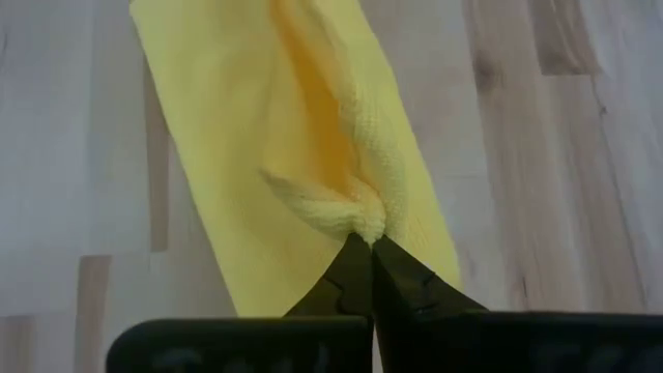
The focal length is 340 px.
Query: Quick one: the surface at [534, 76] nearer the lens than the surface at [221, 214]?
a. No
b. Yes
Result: a
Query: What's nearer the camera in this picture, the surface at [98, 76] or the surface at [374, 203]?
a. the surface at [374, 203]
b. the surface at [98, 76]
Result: a
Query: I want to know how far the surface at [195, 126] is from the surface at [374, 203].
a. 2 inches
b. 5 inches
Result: b
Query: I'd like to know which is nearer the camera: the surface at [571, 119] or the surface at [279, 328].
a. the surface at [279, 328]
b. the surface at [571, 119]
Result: a
